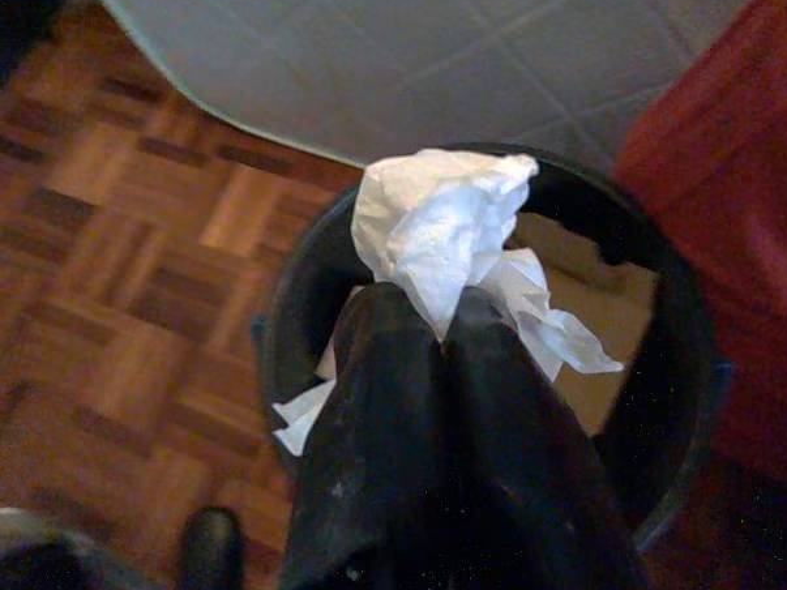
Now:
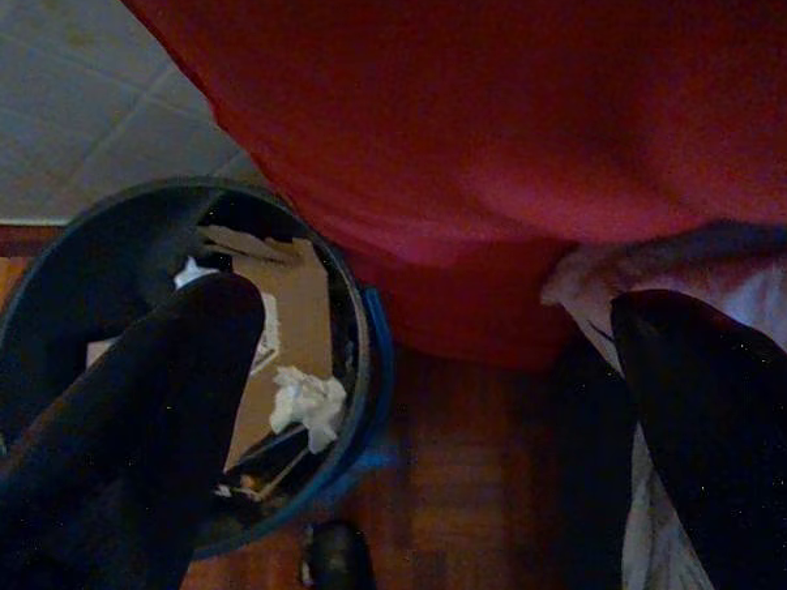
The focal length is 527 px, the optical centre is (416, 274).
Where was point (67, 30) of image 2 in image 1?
out of view
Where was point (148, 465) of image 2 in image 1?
on the gripper
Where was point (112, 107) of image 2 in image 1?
[448, 37]
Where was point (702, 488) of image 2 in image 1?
on the gripper
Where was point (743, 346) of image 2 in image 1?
on the gripper
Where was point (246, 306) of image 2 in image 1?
on the gripper
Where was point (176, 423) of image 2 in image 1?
on the gripper
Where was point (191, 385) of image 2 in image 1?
on the gripper
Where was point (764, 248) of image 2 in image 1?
out of view
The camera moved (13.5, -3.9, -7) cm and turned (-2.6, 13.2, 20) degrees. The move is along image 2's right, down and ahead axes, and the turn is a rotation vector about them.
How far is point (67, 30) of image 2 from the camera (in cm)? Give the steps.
Match in image 1: out of view, so can't triangulate
Estimated depth ≈ 37.6 cm
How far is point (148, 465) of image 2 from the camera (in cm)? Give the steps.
Match in image 1: it moves with the camera, so can't triangulate
Estimated depth ≈ 6.1 cm
